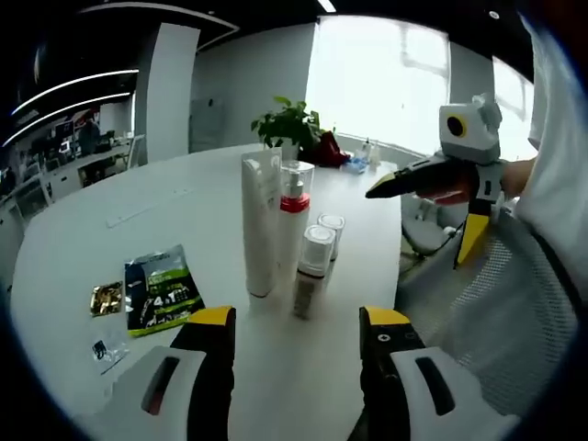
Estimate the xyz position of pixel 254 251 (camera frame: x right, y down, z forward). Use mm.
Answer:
(-40, 28, 174)

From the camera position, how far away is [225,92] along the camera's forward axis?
2.494 meters

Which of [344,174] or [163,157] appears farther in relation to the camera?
[163,157]

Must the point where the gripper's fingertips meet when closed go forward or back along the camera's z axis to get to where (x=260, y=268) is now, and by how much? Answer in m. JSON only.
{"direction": "forward", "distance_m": 0.064}

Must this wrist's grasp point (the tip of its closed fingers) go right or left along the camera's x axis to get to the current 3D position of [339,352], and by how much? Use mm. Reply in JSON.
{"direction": "right", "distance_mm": 50}

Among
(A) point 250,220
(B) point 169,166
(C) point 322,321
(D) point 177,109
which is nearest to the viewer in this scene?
(A) point 250,220

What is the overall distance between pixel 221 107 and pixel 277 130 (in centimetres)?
251.4

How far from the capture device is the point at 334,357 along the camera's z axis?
0.175 meters

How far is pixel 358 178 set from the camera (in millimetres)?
876

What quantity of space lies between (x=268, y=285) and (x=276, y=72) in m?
2.888

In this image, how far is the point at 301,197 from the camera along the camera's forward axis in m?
0.215

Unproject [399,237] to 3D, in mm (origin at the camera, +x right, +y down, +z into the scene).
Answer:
(245, 41, 426)

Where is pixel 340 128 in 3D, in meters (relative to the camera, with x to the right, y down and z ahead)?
(0.533, -1.165, 2.221)

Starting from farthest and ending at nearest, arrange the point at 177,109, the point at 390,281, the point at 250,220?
the point at 177,109 → the point at 390,281 → the point at 250,220

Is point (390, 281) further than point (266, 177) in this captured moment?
Yes

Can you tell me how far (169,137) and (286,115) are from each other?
2.319 metres

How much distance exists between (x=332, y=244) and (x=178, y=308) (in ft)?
0.676

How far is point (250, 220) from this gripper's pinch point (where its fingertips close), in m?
0.070

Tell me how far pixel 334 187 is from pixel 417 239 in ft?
2.934

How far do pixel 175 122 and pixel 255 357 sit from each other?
3058 millimetres

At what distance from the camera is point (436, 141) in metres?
1.730

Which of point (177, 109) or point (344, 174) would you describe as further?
point (177, 109)

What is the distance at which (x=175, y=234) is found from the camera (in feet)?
1.087

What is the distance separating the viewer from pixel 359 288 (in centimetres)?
27.6

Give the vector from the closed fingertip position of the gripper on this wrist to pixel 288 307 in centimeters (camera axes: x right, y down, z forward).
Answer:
(-1.1, 6.2, 11.0)

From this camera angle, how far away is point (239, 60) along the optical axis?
7.159 feet

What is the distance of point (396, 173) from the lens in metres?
0.225
